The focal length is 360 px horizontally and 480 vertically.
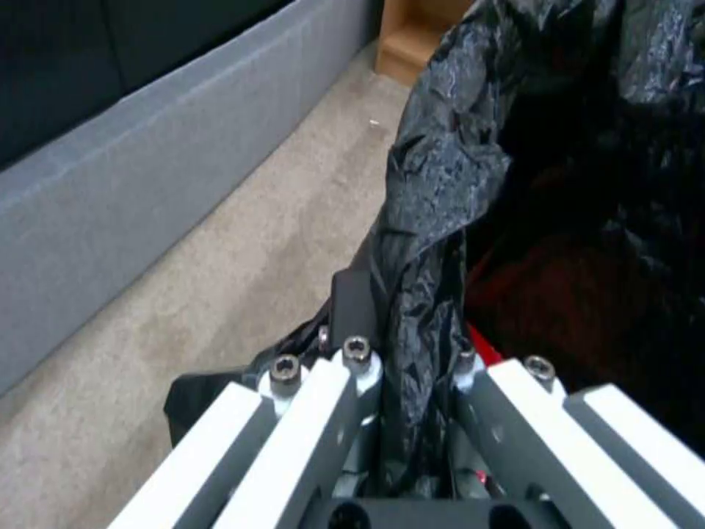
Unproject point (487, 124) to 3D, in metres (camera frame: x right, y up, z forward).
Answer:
(0.046, 0.036, 0.122)

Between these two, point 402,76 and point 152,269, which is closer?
point 152,269

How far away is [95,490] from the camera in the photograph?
15.05 inches

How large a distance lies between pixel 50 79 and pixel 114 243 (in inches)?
6.30

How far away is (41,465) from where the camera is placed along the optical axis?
1.269 feet

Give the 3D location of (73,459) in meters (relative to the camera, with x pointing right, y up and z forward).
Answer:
(-0.313, -0.165, 0.395)

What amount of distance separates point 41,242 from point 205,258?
0.699ft

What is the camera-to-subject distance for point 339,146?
778 millimetres

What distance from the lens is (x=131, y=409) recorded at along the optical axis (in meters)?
0.432

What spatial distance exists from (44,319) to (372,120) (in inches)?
26.59

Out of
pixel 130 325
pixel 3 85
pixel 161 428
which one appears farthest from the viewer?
pixel 130 325

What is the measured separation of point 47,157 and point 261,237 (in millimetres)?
294

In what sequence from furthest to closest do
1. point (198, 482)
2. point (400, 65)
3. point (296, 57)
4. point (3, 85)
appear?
point (400, 65)
point (296, 57)
point (3, 85)
point (198, 482)

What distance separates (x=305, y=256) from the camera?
0.603m

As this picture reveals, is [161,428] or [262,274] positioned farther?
[262,274]

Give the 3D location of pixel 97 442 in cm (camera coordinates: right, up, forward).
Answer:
(-29.5, -15.5, 40.7)

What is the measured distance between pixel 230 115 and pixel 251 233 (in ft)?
0.486

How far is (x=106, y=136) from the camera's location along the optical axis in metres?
0.416

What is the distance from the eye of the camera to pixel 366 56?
1.022 m

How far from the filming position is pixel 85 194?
40.9cm

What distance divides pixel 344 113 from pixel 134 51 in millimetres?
488

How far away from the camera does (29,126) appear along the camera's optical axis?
36.0 centimetres

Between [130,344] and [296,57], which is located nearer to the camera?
[130,344]
